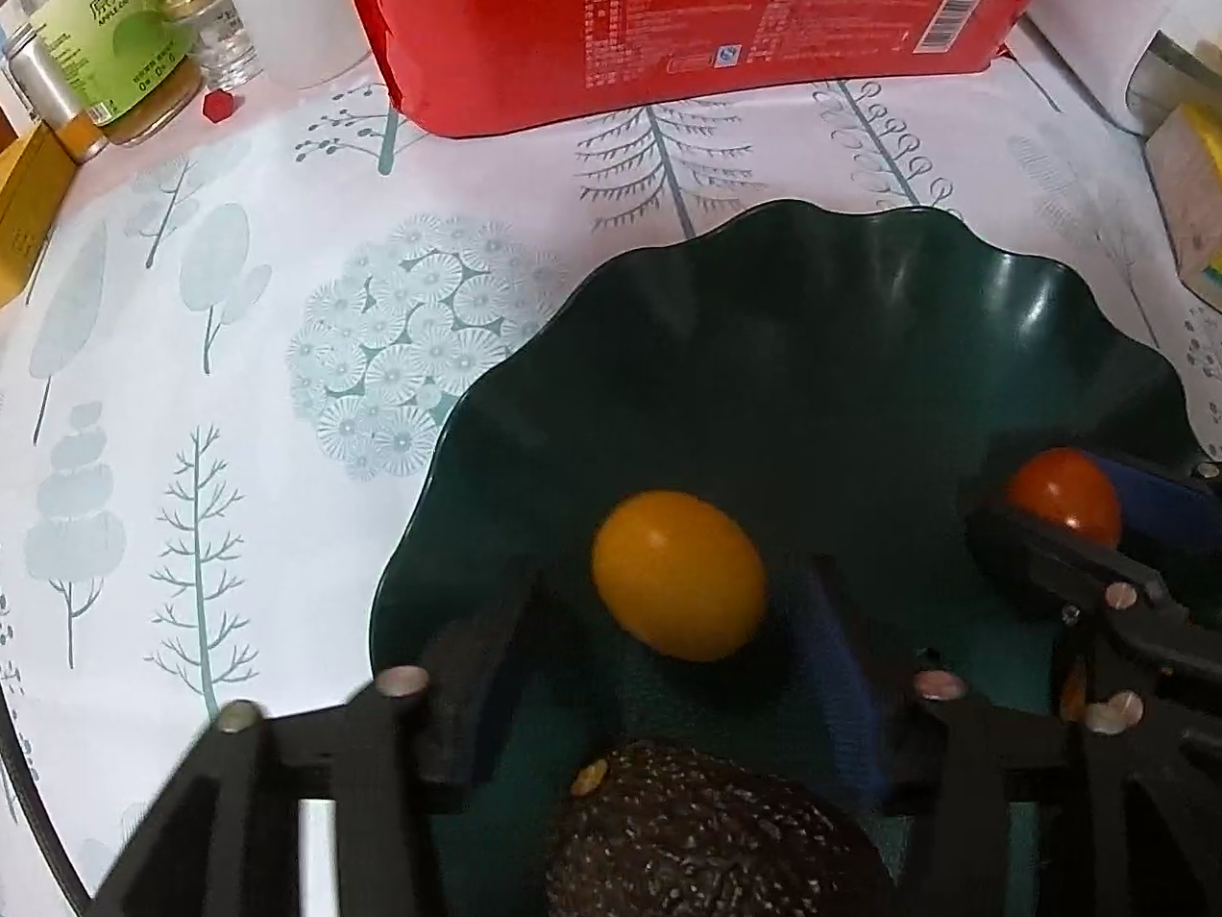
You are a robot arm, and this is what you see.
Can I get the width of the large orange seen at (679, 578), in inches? Just about 1.4 inches.
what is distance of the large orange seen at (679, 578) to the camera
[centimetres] Depth: 10.4 centimetres.
